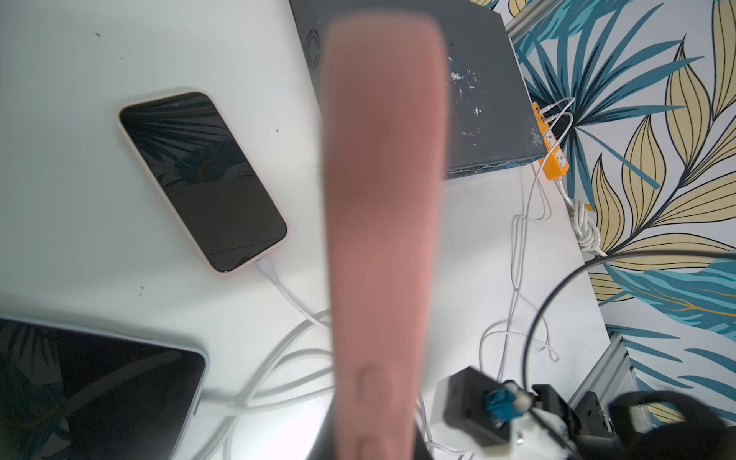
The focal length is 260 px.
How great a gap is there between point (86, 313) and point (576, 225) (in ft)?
2.56

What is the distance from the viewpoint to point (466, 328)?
0.35 meters

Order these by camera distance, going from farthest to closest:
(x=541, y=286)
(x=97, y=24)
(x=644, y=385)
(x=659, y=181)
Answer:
(x=644, y=385) > (x=659, y=181) > (x=541, y=286) > (x=97, y=24)

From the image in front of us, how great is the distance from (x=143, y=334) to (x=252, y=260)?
8.6 cm

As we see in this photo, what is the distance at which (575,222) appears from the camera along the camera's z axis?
0.58m

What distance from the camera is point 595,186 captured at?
0.59m

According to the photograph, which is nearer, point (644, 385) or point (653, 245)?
point (653, 245)

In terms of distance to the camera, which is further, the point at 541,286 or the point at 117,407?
the point at 541,286

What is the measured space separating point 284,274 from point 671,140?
718 millimetres

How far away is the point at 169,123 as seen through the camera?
216mm

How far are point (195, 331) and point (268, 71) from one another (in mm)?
251

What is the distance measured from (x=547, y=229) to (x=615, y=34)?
39.3 centimetres

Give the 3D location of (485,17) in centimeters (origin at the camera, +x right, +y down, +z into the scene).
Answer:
(22.1, -37.2, 48.2)

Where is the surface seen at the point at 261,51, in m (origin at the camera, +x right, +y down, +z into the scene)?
(-0.117, -0.182, 0.282)

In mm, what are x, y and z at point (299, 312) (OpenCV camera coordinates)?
(-65, 75, 244)

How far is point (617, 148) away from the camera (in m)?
0.55

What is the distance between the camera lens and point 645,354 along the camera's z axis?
1.869 feet

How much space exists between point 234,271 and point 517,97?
1.773 feet

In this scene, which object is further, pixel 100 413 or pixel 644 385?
pixel 644 385

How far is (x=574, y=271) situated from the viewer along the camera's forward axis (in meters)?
0.55

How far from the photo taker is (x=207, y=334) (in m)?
0.20

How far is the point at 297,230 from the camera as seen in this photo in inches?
10.22

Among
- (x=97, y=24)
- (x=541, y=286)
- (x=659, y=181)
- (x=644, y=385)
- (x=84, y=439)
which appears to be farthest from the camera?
(x=644, y=385)
